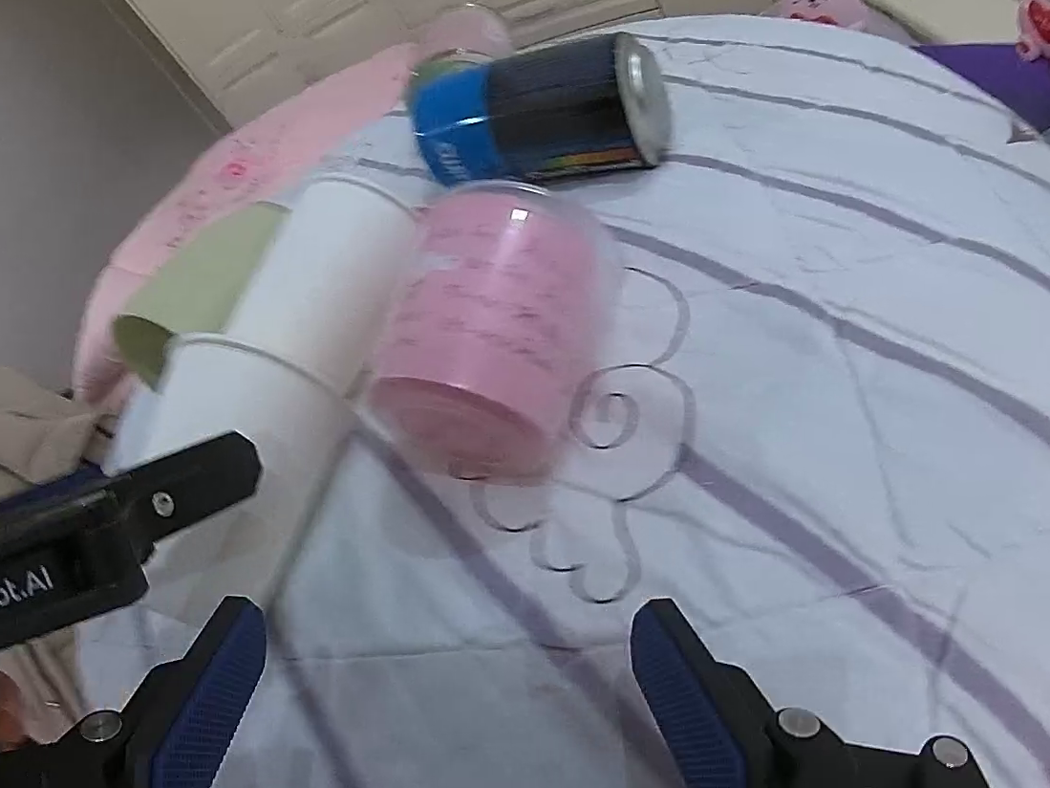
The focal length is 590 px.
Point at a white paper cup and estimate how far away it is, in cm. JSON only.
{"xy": [314, 306], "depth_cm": 20.4}
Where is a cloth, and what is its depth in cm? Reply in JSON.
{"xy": [888, 423], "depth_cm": 12.2}
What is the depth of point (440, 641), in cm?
15.5
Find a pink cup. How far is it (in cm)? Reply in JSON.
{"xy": [490, 345], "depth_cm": 14.2}
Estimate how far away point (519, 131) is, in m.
0.225
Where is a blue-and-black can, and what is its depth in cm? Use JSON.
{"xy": [575, 107], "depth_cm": 20.6}
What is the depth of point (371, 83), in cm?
113.4
